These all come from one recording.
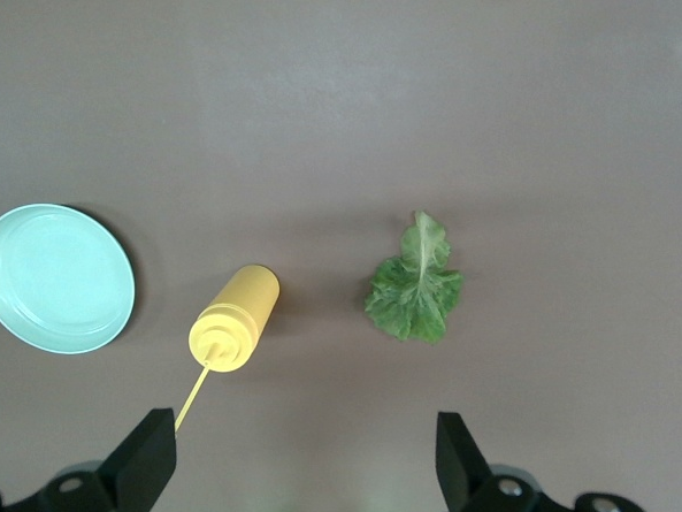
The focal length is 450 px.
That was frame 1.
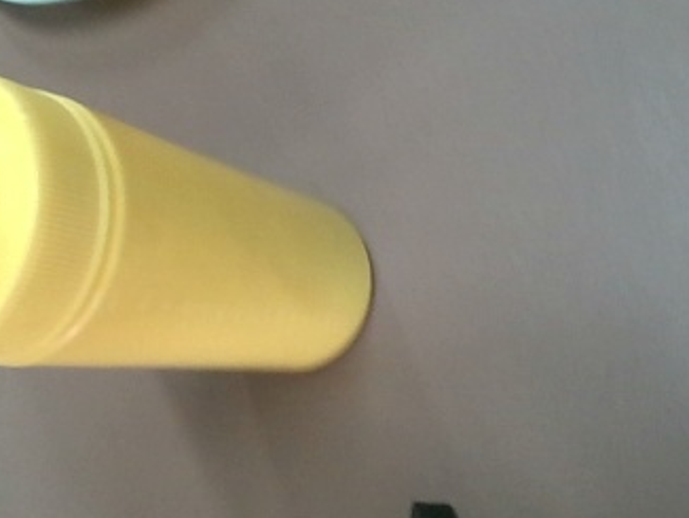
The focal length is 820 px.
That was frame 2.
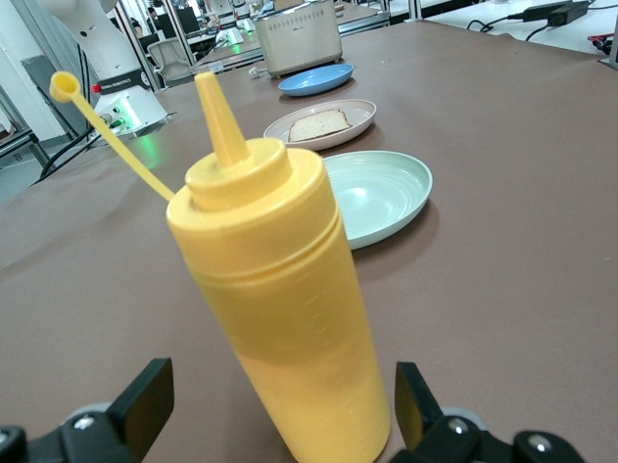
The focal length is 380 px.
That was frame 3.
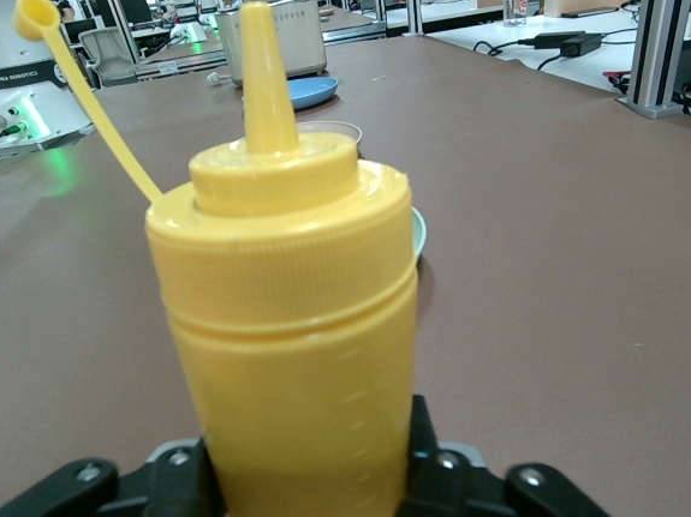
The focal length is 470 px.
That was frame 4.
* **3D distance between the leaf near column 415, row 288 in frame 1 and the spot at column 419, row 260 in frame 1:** 4 cm
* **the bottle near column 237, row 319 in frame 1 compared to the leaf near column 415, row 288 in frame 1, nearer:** the bottle
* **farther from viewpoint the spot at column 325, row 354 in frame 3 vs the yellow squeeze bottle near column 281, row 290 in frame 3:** the spot at column 325, row 354 in frame 3
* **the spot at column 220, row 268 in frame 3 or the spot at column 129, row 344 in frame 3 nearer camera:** the spot at column 220, row 268 in frame 3
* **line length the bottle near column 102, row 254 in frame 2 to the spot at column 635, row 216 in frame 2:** 17 cm
